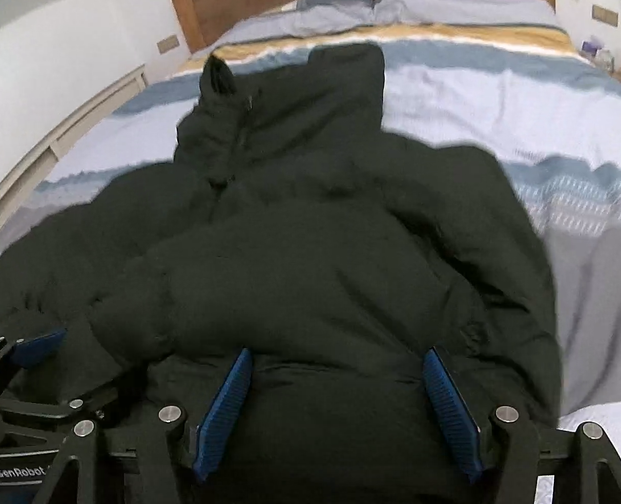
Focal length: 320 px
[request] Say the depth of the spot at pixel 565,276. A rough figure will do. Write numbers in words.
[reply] Seventeen centimetres.
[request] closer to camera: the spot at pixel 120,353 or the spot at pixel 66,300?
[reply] The spot at pixel 120,353.
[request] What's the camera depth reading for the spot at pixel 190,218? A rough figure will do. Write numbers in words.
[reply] Twenty-seven centimetres.
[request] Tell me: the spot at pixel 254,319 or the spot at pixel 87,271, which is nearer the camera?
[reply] The spot at pixel 254,319.
